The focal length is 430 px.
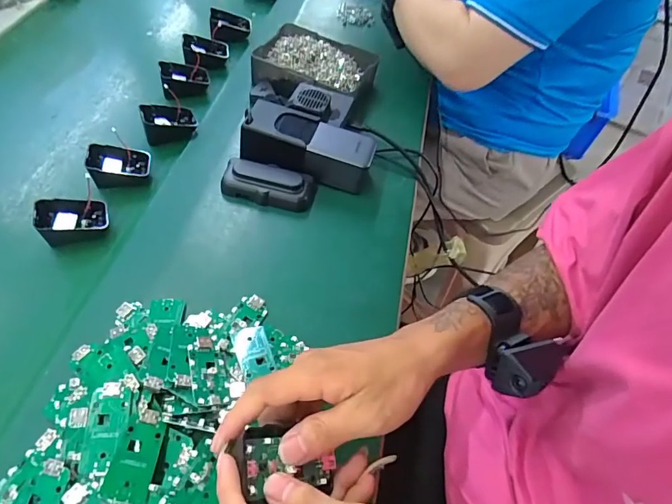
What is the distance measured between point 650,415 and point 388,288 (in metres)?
0.242

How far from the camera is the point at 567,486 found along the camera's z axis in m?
0.356

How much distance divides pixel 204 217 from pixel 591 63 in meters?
0.605

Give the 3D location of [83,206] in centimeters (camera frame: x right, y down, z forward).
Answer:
(-27.8, -5.0, 44.9)

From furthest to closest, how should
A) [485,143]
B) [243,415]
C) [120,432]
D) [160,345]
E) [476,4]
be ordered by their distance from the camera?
[485,143] > [476,4] > [160,345] > [120,432] > [243,415]

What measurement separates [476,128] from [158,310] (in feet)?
1.942

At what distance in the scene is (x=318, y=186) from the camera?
0.525m

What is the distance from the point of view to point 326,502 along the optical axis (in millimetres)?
236

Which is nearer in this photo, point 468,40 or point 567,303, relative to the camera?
point 567,303

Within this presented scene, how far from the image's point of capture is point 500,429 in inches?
17.16

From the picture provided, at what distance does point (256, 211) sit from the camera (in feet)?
1.633

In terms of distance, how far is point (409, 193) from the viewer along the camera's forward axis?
21.07 inches

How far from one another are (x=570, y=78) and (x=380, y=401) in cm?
62.7

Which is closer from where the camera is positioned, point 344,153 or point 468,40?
point 344,153

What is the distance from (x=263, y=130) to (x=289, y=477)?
37.1 centimetres

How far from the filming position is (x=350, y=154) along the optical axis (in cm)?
50.0

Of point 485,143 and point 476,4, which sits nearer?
point 476,4

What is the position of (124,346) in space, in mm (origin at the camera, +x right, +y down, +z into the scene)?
(-186, 83, 363)

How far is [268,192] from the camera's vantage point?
492 millimetres

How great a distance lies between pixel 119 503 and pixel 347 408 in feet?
0.580

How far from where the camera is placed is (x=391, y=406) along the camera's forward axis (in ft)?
0.897

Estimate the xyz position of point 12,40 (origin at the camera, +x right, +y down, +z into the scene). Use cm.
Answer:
(-56.4, -36.9, 69.9)

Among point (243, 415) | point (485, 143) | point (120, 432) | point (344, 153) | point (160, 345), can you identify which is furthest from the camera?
point (485, 143)
